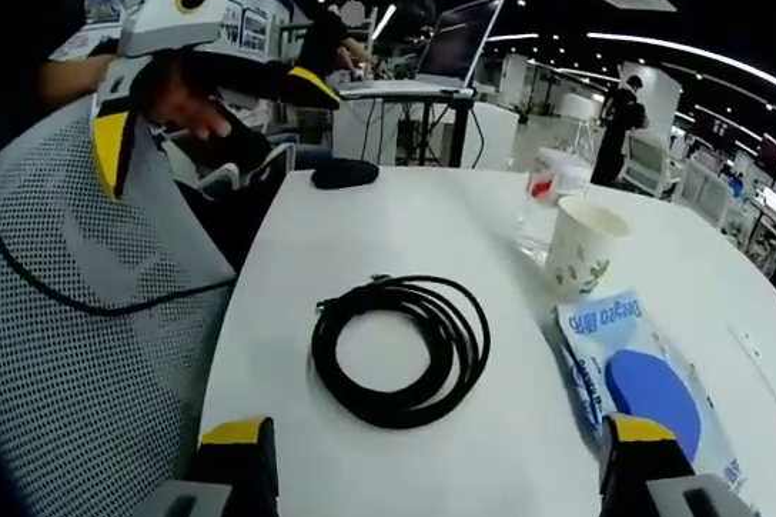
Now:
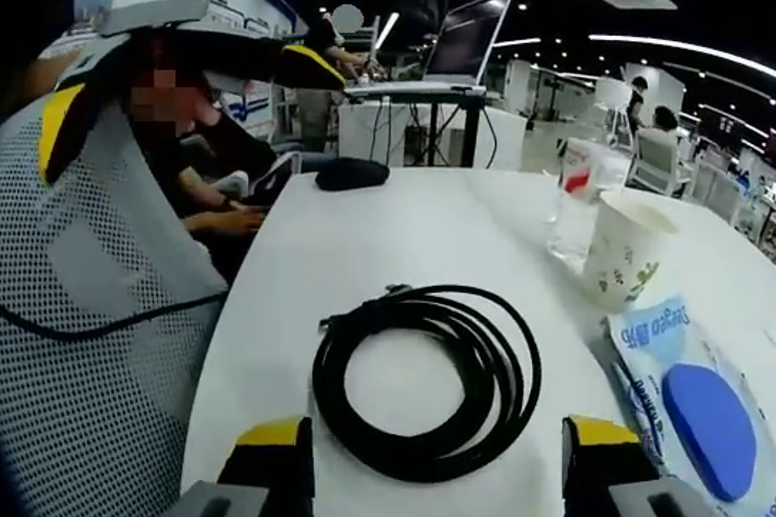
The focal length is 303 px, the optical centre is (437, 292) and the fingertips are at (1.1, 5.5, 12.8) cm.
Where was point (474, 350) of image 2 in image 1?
[439, 328]
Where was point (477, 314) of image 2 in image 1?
[444, 300]
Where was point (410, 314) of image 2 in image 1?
[390, 299]
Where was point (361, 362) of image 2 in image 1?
[349, 336]
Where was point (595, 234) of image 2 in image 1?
[554, 234]
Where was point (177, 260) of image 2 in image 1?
[191, 251]
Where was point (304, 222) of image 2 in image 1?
[301, 218]
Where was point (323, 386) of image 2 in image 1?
[319, 353]
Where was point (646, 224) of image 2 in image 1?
[595, 227]
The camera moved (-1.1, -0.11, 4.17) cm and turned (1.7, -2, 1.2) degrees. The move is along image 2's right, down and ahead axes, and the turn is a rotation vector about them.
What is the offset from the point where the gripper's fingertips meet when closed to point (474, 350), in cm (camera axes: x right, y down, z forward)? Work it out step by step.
In image 1: (439, 328)
Lens distortion: small
With the camera's turn undone = (439, 328) rotated by (-1.7, 2, -1.2) degrees = (450, 337)
Parallax in x = 450 − 474 = -24 px
Pixels from centre = 450 − 437 = 13 px
Depth = (focal length × move right − pixels from centre × move ahead) ÷ parallax = (303 × (-1.1) − 13 × 4.17) ÷ (-24) = (-333.3 − 54.21) ÷ (-24) = -387.51 ÷ (-24) = 16.1 cm
Right of the camera = (x − centre x) × depth ÷ focal length = (474 − 437) × 16.1 ÷ 303 = 2.0 cm
Down from the camera = (y − centre y) × depth ÷ focal length = (350 − 292) × 16.1 ÷ 303 = 3.1 cm
From the fingertips = (right, down, depth) − fingertips = (2.0, 3.1, 16.1) − (1.1, 5.5, 12.8) = (0.9, -2.4, 3.3) cm
Between the fingers? no
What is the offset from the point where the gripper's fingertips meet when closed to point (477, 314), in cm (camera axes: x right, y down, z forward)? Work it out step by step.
In image 1: (444, 300)
Lens distortion: small
With the camera's turn undone = (444, 300) rotated by (-1.7, 2, -1.2) degrees = (455, 309)
Parallax in x = 455 − 477 = -22 px
Pixels from centre = 455 − 437 = 18 px
Depth = (focal length × move right − pixels from centre × move ahead) ÷ parallax = (303 × (-1.1) − 18 × 4.17) ÷ (-22) = (-333.3 − 75.06) ÷ (-22) = -408.36 ÷ (-22) = 18.6 cm
Right of the camera = (x − centre x) × depth ÷ focal length = (477 − 437) × 18.6 ÷ 303 = 2.5 cm
Down from the camera = (y − centre y) × depth ÷ focal length = (314 − 292) × 18.6 ÷ 303 = 1.4 cm
From the fingertips = (right, down, depth) − fingertips = (2.5, 1.4, 18.6) − (1.1, 5.5, 12.8) = (1.4, -4.1, 5.8) cm
Between the fingers? no
